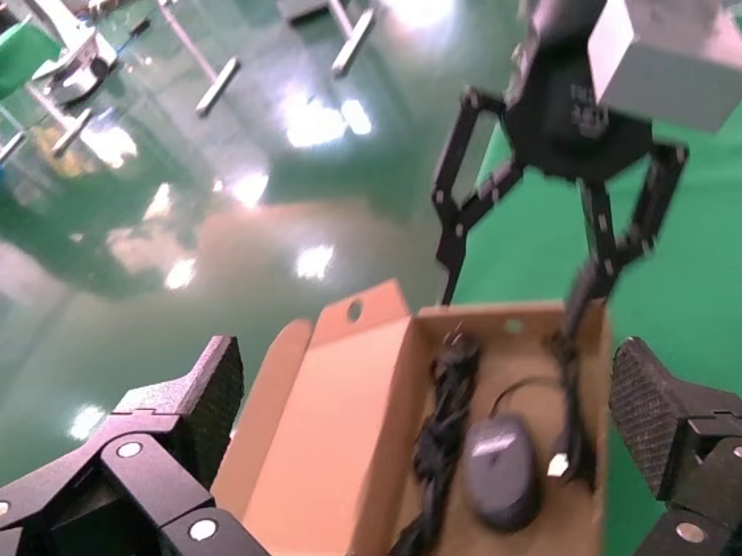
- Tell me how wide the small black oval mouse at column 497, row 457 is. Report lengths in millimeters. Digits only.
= 55
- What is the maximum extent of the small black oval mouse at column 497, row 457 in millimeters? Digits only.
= 93
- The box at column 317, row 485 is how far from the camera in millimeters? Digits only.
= 568
